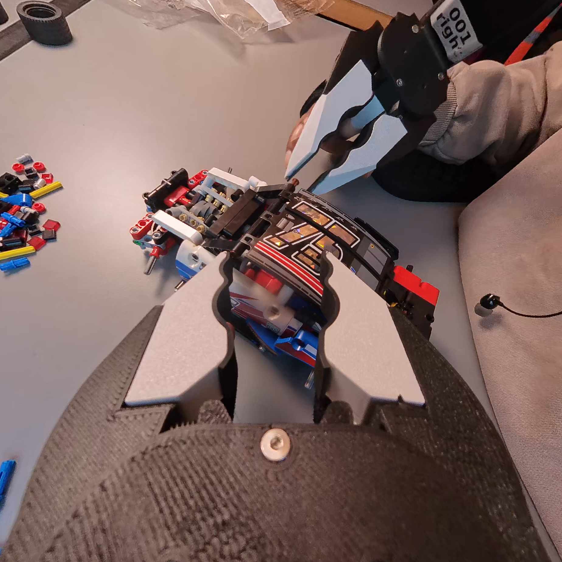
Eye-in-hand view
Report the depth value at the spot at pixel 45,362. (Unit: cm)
The spot at pixel 45,362 sits about 15.9 centimeters away.
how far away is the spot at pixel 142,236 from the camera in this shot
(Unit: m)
It's 0.184 meters away.
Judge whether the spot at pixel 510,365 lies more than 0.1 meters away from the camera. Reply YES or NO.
YES.
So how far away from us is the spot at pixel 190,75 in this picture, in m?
Approximately 0.311 meters.
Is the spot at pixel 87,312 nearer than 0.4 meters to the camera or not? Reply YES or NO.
YES.
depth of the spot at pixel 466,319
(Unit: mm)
It's about 249 millimeters away.
